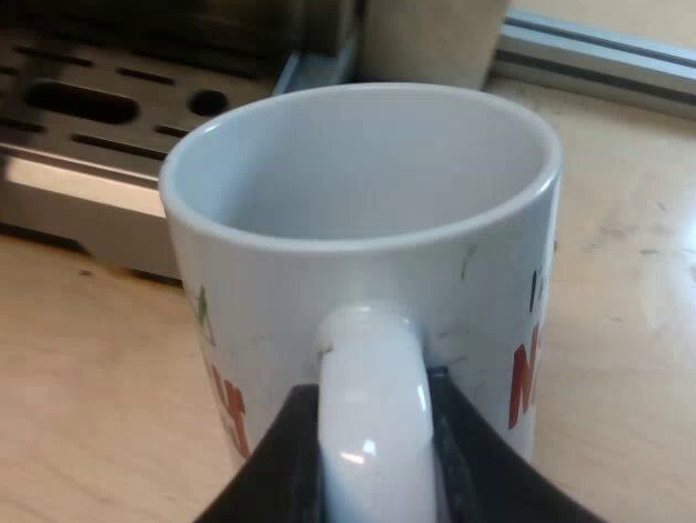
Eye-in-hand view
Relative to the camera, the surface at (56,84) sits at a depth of 331 mm.
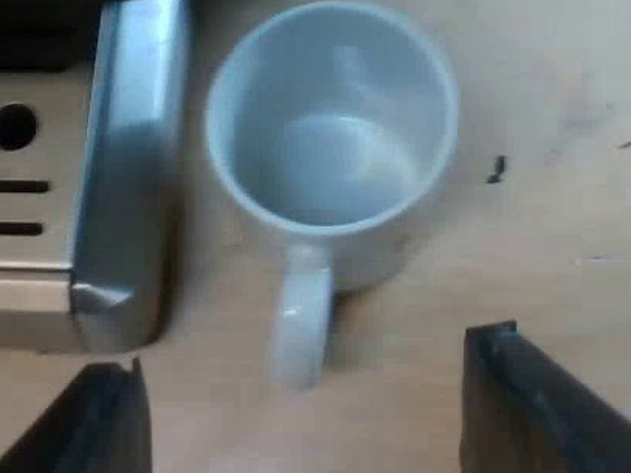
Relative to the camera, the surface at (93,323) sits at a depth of 344 mm.
